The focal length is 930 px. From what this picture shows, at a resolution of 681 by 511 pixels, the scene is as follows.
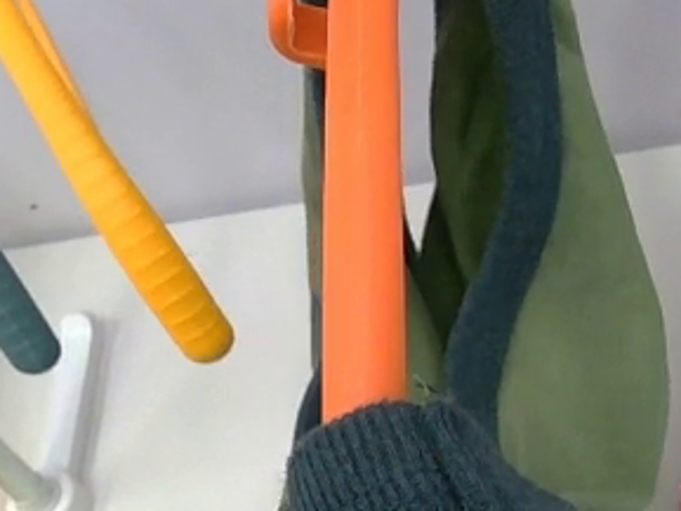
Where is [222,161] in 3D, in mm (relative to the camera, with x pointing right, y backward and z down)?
(-105, -853, -82)

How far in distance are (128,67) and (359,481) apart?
0.730 m

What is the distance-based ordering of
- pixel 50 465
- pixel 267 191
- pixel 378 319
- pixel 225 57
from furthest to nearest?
pixel 267 191
pixel 225 57
pixel 50 465
pixel 378 319

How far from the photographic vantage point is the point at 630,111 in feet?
2.543

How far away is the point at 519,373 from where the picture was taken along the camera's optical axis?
0.551ft

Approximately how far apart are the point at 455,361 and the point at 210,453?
576 millimetres

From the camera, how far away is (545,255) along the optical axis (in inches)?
6.69

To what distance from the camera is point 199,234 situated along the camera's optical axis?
0.878m

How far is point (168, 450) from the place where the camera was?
0.717m

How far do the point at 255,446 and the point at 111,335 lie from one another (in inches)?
7.80

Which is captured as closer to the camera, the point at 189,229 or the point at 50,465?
the point at 50,465

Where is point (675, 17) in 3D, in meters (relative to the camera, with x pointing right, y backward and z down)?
(0.254, -0.712, -0.179)

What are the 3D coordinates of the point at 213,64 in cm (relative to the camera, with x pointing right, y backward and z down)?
(-10.2, -78.0, -15.2)

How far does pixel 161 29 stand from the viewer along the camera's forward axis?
0.761m

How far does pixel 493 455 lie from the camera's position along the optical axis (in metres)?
0.113

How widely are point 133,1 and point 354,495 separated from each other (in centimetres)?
69.7

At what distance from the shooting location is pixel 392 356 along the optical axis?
112mm

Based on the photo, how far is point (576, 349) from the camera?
178 millimetres

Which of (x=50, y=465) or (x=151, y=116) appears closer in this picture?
(x=50, y=465)

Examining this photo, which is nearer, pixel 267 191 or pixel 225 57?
pixel 225 57

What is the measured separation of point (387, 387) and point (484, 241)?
0.060 m

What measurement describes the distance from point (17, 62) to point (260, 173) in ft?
2.016

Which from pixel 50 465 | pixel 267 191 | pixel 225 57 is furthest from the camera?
pixel 267 191
